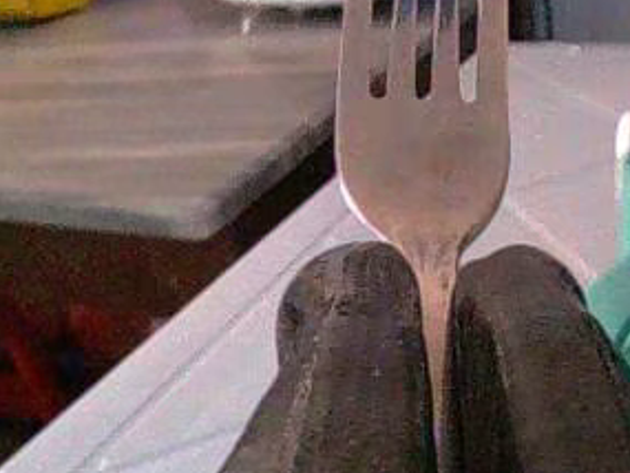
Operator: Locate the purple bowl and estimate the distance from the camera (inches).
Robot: not in view
